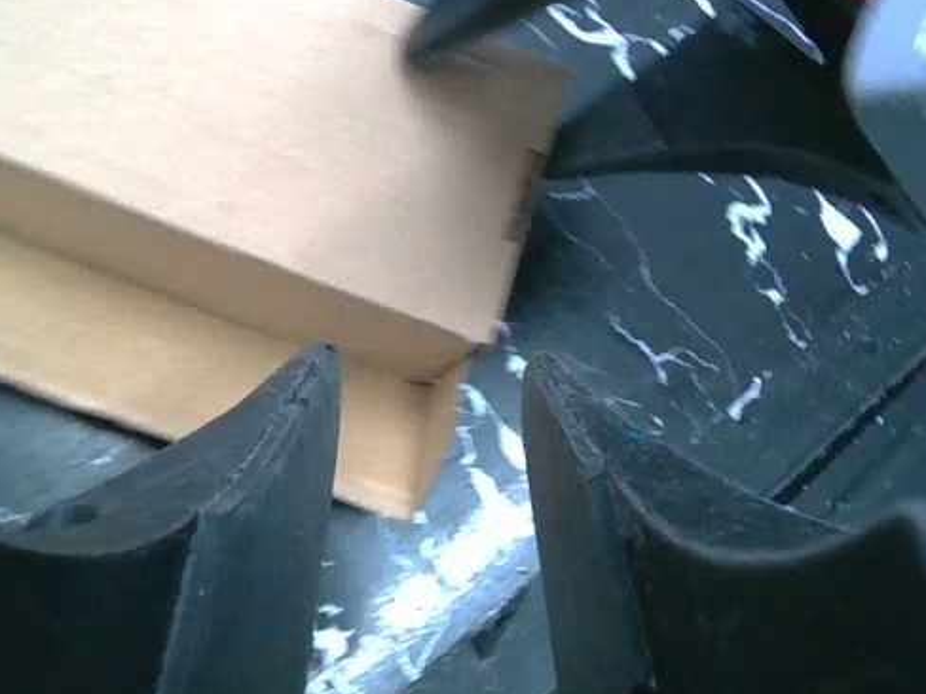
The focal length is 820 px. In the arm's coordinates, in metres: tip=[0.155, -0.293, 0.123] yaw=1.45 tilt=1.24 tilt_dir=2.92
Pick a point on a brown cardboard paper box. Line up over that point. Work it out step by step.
Brown cardboard paper box: at (122, 181)
Going straight down, the gripper lands at: (334, 446)
Offset right in the picture: about -0.064 m
Offset up in the picture: about 0.056 m
Picture right, in the arm's axes = (cos(yaw), sin(yaw)) = (cos(1.45), sin(1.45)) = (0.121, 0.993)
Picture up, in the arm's axes = (-sin(yaw), cos(yaw)) = (-0.993, 0.121)
Move = offset right * picture right + offset up * picture up = -0.064 * (0.121, 0.993) + 0.056 * (-0.993, 0.121) = (-0.063, -0.057) m
New position = tip + move = (0.155, -0.293) + (-0.063, -0.057) = (0.092, -0.350) m
Distance to move = sqrt((-0.063)^2 + (-0.057)^2) = 0.085 m
Lined up before moving (within 0.02 m)? 0.085 >= 0.02, so no
